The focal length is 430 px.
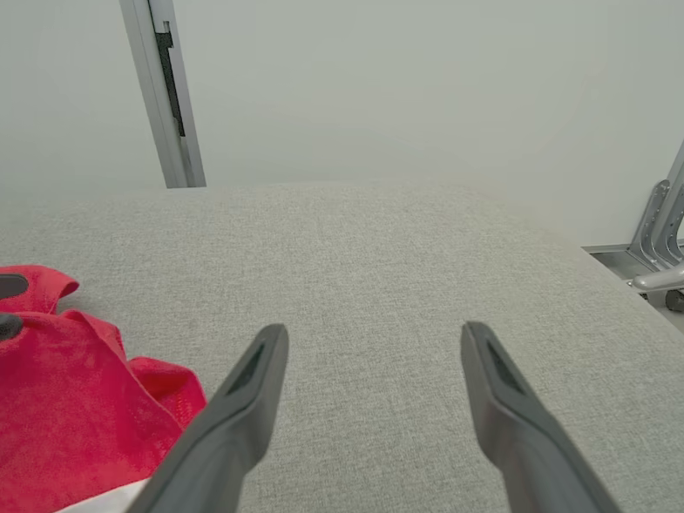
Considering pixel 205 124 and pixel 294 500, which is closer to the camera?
pixel 294 500

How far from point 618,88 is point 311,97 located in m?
0.53

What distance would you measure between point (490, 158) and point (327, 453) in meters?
0.63

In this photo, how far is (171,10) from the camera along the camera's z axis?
1.711 feet

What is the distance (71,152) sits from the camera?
1.874 feet

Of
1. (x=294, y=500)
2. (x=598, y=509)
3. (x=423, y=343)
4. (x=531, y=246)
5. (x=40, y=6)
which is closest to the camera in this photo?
(x=598, y=509)

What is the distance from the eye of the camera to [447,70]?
0.62m

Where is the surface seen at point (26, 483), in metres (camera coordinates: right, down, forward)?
(-0.126, 0.091, 0.172)

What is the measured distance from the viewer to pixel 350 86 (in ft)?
1.97

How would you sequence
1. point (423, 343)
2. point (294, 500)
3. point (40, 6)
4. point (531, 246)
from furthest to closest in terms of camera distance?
1. point (40, 6)
2. point (531, 246)
3. point (423, 343)
4. point (294, 500)

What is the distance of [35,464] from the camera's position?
177 millimetres

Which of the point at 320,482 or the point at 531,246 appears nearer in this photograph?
the point at 320,482

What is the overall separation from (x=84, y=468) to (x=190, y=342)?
8.4 centimetres

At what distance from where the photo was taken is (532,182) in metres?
0.76

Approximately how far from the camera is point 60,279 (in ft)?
0.86

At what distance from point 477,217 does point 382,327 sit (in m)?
0.19

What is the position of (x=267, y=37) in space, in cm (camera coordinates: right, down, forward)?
(-9.5, -27.9, 55.1)

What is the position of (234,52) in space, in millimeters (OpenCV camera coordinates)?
(-136, -259, 554)

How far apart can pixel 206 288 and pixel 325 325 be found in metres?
0.09

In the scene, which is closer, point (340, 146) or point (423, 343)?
point (423, 343)

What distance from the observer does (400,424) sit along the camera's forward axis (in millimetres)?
214

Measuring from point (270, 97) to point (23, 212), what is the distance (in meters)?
0.33

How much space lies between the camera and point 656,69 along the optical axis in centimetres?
69.5
